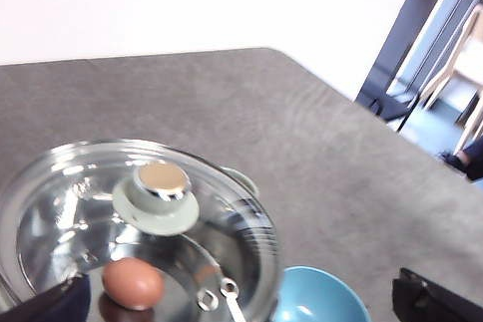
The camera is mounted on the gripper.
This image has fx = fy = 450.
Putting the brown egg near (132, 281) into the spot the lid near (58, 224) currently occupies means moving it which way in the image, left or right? Left
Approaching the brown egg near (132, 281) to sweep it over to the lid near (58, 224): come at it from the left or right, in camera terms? Right
